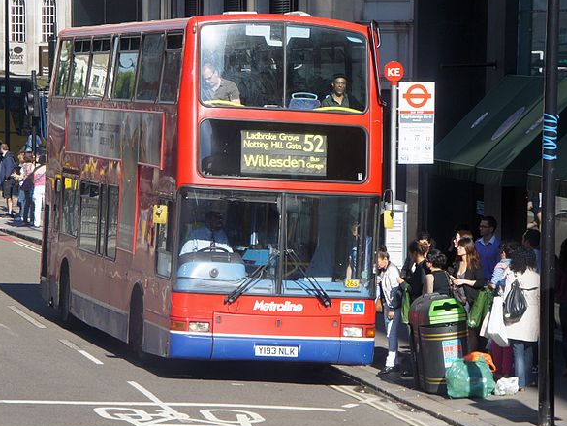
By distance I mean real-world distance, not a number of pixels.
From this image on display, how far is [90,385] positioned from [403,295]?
4.20 metres

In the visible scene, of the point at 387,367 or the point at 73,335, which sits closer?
the point at 387,367

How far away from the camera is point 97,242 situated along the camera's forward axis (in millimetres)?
20365

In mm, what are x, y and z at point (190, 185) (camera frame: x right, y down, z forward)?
(-1077, -314, 16330)

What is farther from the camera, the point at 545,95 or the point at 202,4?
the point at 202,4

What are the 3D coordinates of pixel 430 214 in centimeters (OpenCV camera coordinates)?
(271, 4, 2599)

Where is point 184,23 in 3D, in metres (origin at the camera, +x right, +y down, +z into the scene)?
(-1.18, -2.25, 16.80)

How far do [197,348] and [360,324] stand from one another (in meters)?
1.98

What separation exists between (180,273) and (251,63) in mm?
2611

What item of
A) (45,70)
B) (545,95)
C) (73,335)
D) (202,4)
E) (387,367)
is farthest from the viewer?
(45,70)

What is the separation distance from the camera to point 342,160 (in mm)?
16708

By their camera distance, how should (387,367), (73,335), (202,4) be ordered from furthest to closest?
(202,4) > (73,335) > (387,367)

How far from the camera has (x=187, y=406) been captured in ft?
50.3

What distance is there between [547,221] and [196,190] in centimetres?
426

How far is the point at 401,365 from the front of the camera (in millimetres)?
18226

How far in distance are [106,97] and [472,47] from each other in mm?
8767

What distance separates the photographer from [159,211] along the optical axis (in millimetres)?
16937

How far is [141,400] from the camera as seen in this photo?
614 inches

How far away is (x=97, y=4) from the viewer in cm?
7971

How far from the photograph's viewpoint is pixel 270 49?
55.0 feet

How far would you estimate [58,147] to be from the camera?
22.8 metres

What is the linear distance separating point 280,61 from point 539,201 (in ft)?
20.8

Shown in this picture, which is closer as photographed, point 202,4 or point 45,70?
point 202,4
